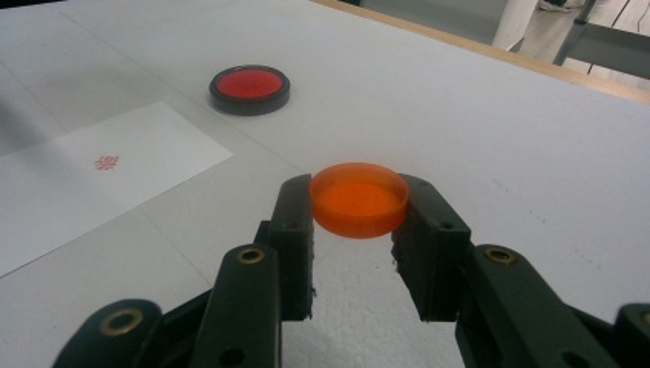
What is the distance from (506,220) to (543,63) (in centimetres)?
33.5

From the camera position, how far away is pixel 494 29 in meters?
1.431

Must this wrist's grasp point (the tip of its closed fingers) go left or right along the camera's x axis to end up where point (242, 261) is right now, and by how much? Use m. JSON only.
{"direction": "left", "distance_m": 0.025}

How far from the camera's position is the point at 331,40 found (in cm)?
39.8

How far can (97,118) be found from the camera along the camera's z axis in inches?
10.24

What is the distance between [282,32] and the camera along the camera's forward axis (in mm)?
410

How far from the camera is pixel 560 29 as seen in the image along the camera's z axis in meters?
2.181

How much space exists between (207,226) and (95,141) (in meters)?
0.124

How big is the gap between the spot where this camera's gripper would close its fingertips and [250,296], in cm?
6.1

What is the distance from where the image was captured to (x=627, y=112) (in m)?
0.303

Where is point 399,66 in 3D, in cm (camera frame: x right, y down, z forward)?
(8.0, -12.4, 35.5)

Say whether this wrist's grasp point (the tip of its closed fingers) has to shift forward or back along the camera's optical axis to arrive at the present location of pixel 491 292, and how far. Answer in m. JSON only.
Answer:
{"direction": "back", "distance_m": 0.053}

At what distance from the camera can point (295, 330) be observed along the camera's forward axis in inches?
5.84

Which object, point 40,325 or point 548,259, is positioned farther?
point 548,259

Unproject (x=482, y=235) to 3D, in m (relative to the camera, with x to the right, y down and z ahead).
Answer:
(0.091, 0.030, 0.192)

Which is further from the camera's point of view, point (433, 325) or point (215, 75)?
point (215, 75)

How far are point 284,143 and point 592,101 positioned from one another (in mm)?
296

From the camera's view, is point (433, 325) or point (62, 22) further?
point (62, 22)

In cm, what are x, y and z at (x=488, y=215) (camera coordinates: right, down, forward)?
(10.0, 2.0, 20.4)

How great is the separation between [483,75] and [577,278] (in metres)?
0.239

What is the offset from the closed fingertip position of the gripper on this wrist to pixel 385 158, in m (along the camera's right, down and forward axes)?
(0.035, -0.024, 0.129)

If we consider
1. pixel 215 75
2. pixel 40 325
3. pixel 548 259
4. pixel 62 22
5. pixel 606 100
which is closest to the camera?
pixel 40 325

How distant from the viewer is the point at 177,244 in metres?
0.179

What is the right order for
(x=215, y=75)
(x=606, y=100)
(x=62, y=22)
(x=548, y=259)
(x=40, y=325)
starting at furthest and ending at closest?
1. (x=62, y=22)
2. (x=606, y=100)
3. (x=215, y=75)
4. (x=548, y=259)
5. (x=40, y=325)

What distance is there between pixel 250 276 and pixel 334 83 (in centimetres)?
28.3

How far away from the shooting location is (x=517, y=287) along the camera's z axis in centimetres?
5.9

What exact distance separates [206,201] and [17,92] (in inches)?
8.82
